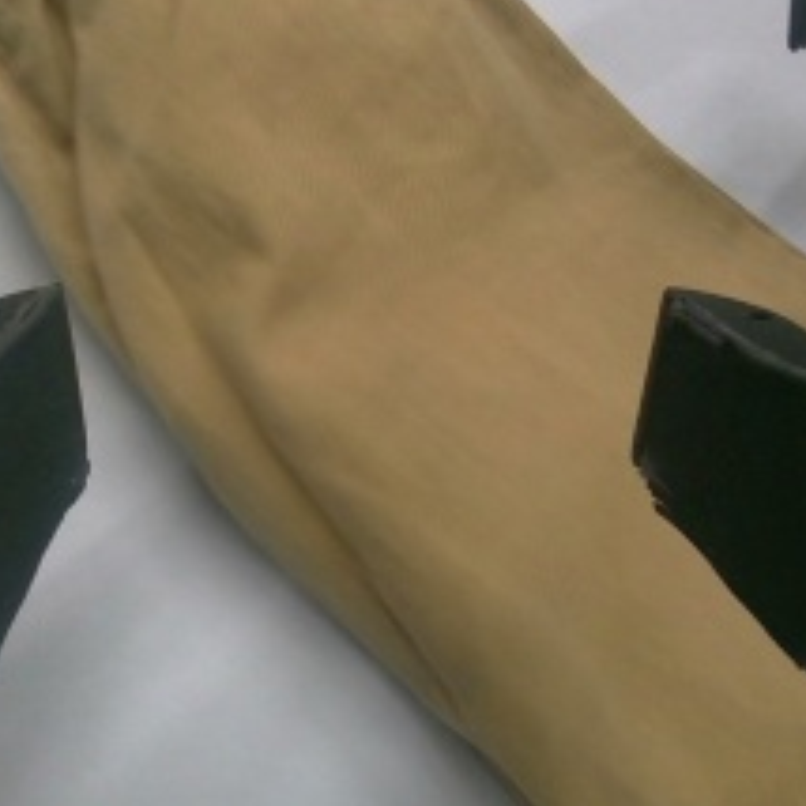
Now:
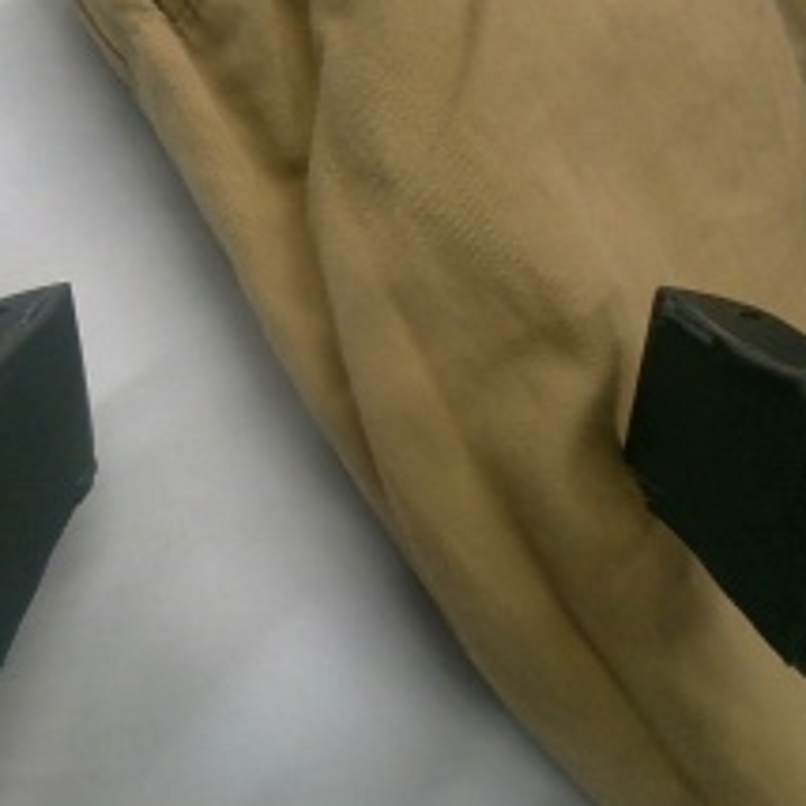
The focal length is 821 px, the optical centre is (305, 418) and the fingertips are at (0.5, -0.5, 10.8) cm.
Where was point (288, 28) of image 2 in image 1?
[58, 39]
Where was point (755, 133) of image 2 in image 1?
[442, 101]
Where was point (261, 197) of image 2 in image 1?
[46, 162]
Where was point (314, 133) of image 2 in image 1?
[77, 112]
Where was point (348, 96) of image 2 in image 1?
[93, 81]
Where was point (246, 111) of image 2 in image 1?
[34, 101]
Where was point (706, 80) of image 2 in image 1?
[388, 59]
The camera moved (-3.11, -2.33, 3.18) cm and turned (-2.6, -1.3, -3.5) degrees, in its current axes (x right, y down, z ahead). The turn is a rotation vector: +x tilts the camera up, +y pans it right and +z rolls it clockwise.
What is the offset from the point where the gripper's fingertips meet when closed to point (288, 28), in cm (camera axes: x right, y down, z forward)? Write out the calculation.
Match in image 1: (58, 39)
Lens distortion: small
With the camera's turn undone = (58, 39) rotated by (2.6, 1.3, 3.5) degrees = (98, -19)
Shift in x = 98 - 288 = -190 px
Pixels from centre = 98 - 305 = -207 px
Depth = (focal length * move right - pixels from centre * move ahead) / shift = (821 * (-3.11) - (-207) * 3.18) / (-190) = (-2553.31 - (-658.26)) / (-190) = -1895.05 / (-190) = 10.0 cm
Right of the camera = (x - centre x) * depth / focal length = (288 - 305) * 10.0 / 821 = -0.2 cm
Down from the camera = (y - centre y) * depth / focal length = (28 - 418) * 10.0 / 821 = -4.8 cm
From the fingertips = (right, down, depth) - fingertips = (-0.2, -4.8, 10.0) - (0.5, -0.5, 10.8) = (-0.7, -4.3, -0.8) cm
Would closing now pinch that exact spot? no
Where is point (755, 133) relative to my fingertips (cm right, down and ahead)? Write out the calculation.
Match in image 1: (442, 101)
Lens distortion: small
With the camera's turn undone = (442, 101) rotated by (2.6, 1.3, 3.5) degrees = (485, 66)
Shift in x = 485 - 755 = -270 px
Pixels from centre = 485 - 305 = 180 px
Depth = (focal length * move right - pixels from centre * move ahead) / shift = (821 * (-3.11) - 180 * 3.18) / (-270) = (-2553.31 - 572.4) / (-270) = -3125.71 / (-270) = 11.6 cm
Right of the camera = (x - centre x) * depth / focal length = (755 - 305) * 11.6 / 821 = 6.4 cm
Down from the camera = (y - centre y) * depth / focal length = (133 - 418) * 11.6 / 821 = -4.0 cm
From the fingertips = (right, down, depth) - fingertips = (6.4, -4.0, 11.6) - (0.5, -0.5, 10.8) = (5.9, -3.5, 0.8) cm
Would closing now pinch that exact spot? no
